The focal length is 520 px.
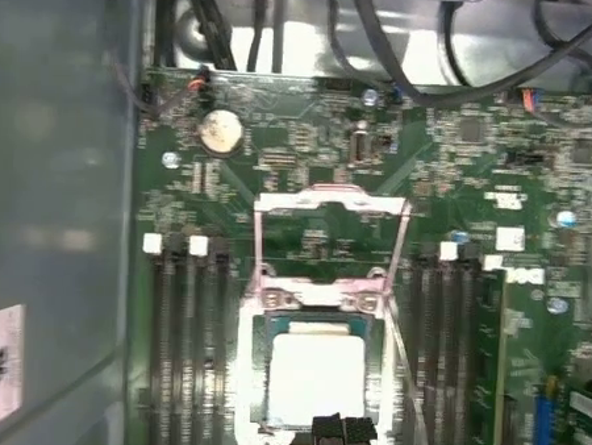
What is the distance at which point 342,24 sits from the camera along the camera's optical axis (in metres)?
0.273

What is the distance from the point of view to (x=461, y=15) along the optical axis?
0.901ft

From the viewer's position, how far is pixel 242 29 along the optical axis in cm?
27.4

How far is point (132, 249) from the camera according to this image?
251 millimetres

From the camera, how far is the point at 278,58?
27.3 centimetres

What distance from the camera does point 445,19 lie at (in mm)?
268

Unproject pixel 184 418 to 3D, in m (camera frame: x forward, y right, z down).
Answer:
(0.252, -0.054, 0.095)

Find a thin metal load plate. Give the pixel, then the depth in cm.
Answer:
(328,202), 25.7 cm

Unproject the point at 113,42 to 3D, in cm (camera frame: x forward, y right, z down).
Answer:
(22.0, -7.6, -7.4)

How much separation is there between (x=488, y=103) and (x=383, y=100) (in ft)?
0.177

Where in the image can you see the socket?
(250,371)

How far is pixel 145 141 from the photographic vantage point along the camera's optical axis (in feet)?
0.837

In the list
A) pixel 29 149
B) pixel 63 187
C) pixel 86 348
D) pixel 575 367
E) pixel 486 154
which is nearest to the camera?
pixel 29 149

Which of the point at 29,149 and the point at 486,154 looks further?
the point at 486,154

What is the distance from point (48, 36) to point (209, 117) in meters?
0.095

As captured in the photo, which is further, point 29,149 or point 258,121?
point 258,121

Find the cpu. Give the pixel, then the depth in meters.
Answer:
(315,378), 0.247 meters

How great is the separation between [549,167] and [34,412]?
0.814 feet

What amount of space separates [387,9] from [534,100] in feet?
0.295

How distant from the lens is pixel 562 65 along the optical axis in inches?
10.84

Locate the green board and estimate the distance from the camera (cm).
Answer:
(472, 169), 26.0 cm
